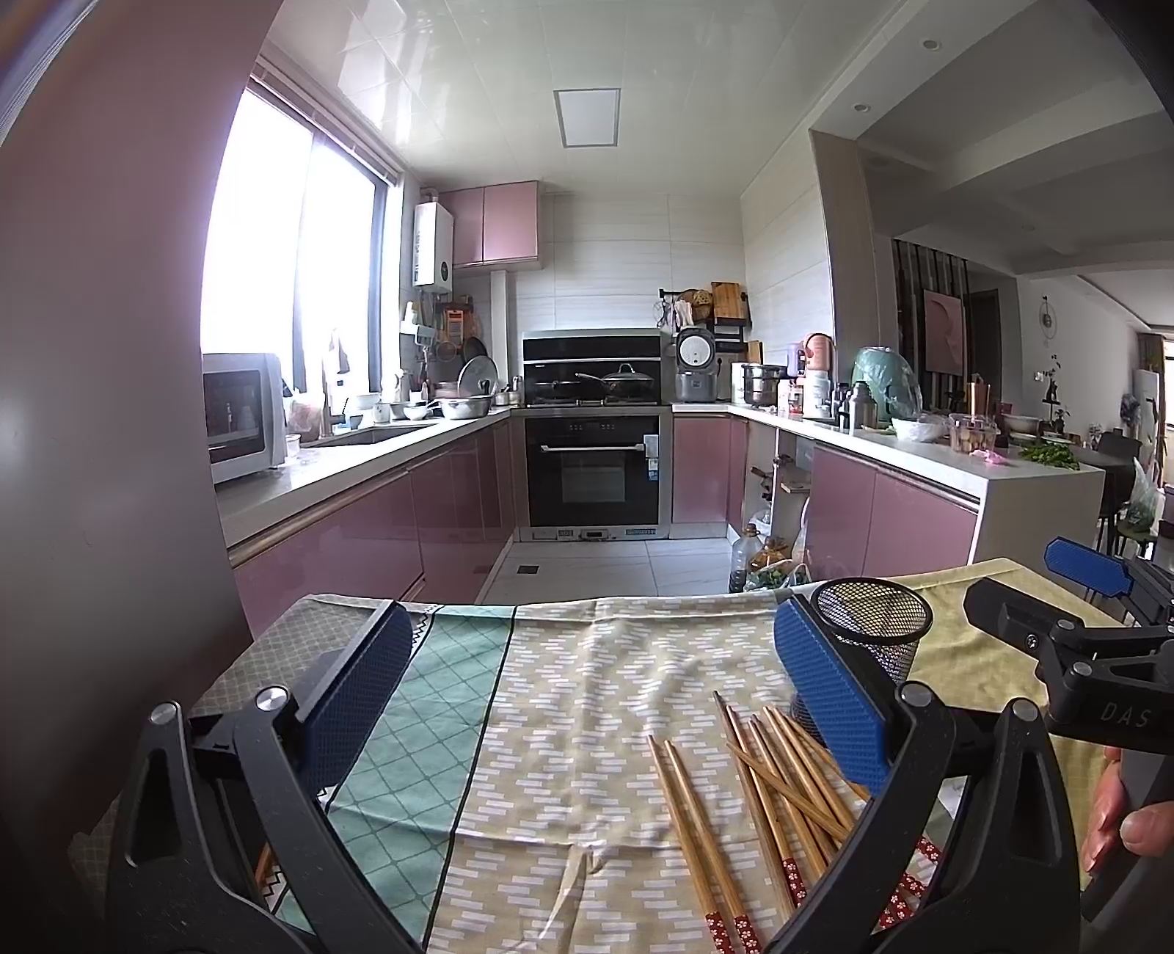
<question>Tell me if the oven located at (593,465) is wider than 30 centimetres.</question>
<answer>yes</answer>
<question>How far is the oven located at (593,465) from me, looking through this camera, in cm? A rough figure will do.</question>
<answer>257 centimetres</answer>
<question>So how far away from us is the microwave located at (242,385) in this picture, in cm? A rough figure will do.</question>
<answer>67 centimetres</answer>
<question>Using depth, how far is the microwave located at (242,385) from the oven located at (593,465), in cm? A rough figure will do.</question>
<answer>203 centimetres</answer>
